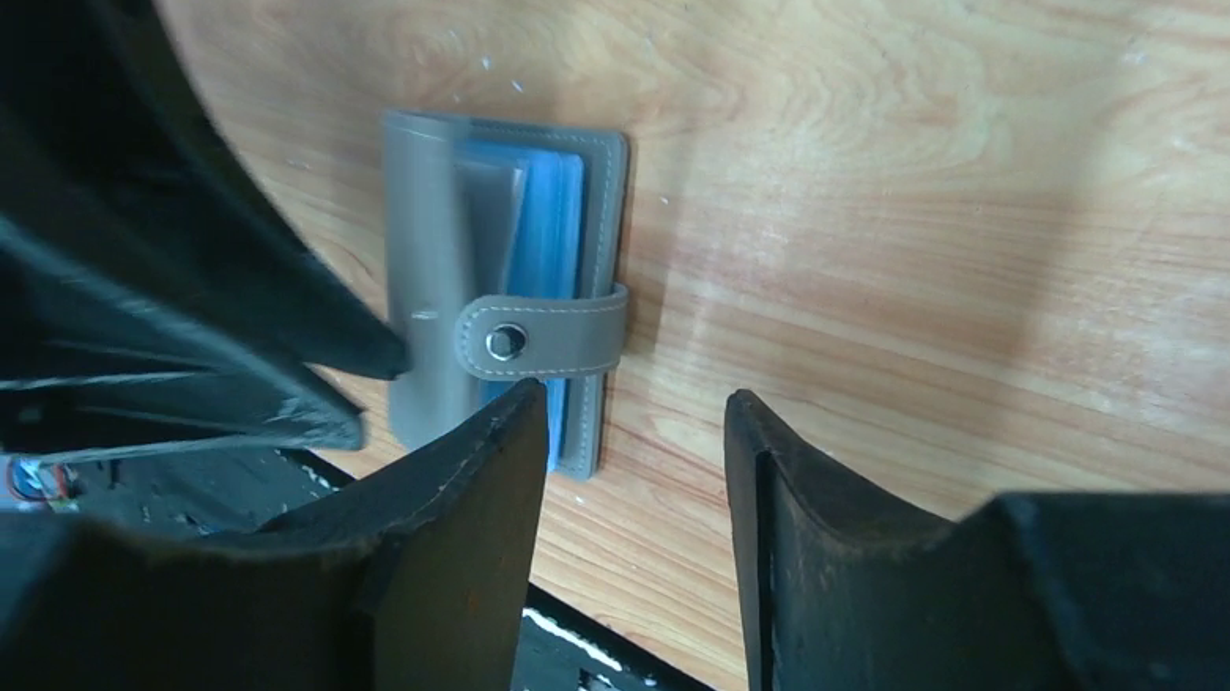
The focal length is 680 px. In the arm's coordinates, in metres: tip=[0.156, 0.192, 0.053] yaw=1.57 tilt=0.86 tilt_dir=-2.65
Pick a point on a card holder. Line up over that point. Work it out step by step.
Card holder: pixel (503, 188)
Going straight down, the gripper lands at: (711, 361)
Gap right in the picture ~ -0.051 m
Gap up in the picture ~ 0.047 m
Picture right, in the arm's axes = (cos(yaw), sin(yaw)) = (cos(1.57), sin(1.57)) = (0.001, 1.000)
Picture up, in the arm's axes = (-sin(yaw), cos(yaw)) = (-1.000, 0.001)
Move = gap right * picture right + gap up * picture up = -0.051 * (0.001, 1.000) + 0.047 * (-1.000, 0.001) = (-0.047, -0.051) m
New position = tip + move = (0.156, 0.192) + (-0.047, -0.051) = (0.109, 0.141) m
Length of the move = sqrt((-0.047)**2 + (-0.051)**2) = 0.069 m
Lined up before the move (within 0.02 m)? 0.069 >= 0.02, so no
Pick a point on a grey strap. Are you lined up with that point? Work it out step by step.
Grey strap: pixel (526, 337)
Going straight down, the gripper lands at: (711, 361)
Gap right in the picture ~ -0.033 m
Gap up in the picture ~ 0.010 m
Picture right, in the arm's axes = (cos(yaw), sin(yaw)) = (cos(1.57), sin(1.57)) = (0.001, 1.000)
Picture up, in the arm's axes = (-sin(yaw), cos(yaw)) = (-1.000, 0.001)
Move = gap right * picture right + gap up * picture up = -0.033 * (0.001, 1.000) + 0.010 * (-1.000, 0.001) = (-0.010, -0.033) m
New position = tip + move = (0.156, 0.192) + (-0.010, -0.033) = (0.146, 0.159) m
Length of the move = sqrt((-0.010)**2 + (-0.033)**2) = 0.034 m
Lined up (within 0.02 m)? 0.034 >= 0.02, so no
